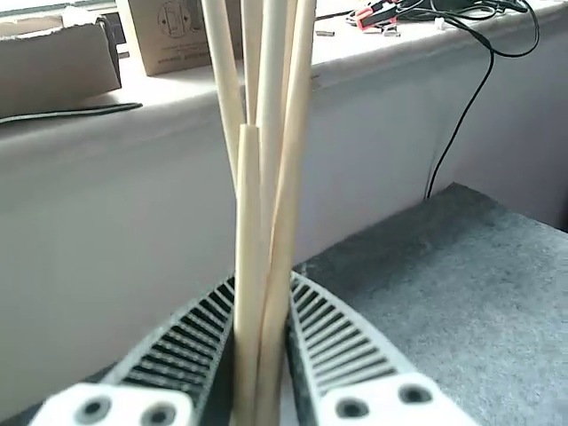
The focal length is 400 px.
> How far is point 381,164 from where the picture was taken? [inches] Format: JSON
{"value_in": 22.0}
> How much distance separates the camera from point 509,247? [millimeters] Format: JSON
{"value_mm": 539}
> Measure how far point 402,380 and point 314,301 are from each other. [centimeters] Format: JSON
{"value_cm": 3.5}
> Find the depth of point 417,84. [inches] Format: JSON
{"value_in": 21.0}
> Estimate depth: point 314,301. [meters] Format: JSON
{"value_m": 0.110}
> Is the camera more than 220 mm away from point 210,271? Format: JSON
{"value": true}
